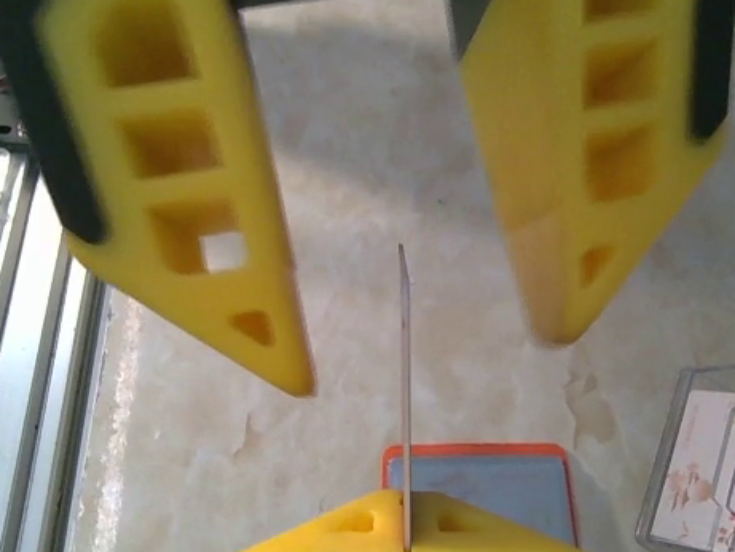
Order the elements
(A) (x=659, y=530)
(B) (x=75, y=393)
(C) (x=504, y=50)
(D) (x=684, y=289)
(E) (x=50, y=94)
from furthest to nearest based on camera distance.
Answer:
1. (D) (x=684, y=289)
2. (B) (x=75, y=393)
3. (A) (x=659, y=530)
4. (C) (x=504, y=50)
5. (E) (x=50, y=94)

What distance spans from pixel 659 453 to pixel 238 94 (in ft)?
1.120

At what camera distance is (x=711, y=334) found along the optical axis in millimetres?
372

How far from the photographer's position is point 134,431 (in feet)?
1.116

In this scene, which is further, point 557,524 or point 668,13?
point 557,524

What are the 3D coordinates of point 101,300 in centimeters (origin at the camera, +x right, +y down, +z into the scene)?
(-15.3, 1.4, 36.8)

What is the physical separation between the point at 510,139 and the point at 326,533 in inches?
2.68

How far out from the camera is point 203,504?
0.327 metres

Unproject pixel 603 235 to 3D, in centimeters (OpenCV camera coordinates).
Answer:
(3.4, -0.6, 8.8)

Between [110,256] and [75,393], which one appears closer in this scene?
[110,256]

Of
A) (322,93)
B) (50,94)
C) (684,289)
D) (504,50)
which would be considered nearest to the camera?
(50,94)

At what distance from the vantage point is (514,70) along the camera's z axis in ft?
0.323

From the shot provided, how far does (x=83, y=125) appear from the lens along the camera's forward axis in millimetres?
76

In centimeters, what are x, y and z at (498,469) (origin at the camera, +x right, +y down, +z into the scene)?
(7.0, 10.3, 32.9)

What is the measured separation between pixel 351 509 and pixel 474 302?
0.299 m

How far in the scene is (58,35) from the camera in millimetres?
72

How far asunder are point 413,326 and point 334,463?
0.090m

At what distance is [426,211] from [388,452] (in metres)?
0.151

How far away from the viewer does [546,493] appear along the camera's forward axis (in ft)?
1.064

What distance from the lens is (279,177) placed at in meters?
0.403

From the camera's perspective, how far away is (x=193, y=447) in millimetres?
338

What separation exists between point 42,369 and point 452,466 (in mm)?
230

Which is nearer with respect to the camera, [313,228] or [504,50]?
[504,50]
